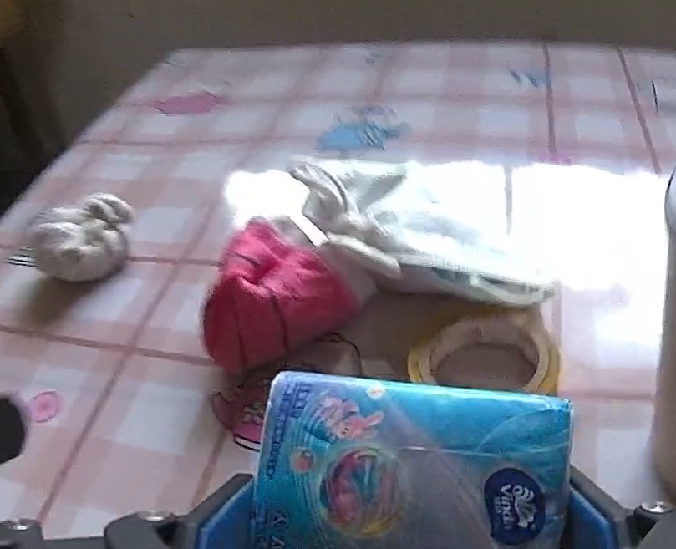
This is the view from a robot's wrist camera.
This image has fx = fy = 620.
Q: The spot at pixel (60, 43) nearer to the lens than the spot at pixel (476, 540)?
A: No.
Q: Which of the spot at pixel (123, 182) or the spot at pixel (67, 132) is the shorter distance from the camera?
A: The spot at pixel (123, 182).
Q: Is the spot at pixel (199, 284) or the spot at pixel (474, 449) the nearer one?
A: The spot at pixel (474, 449).
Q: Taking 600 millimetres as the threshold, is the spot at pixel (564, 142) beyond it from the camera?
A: No.
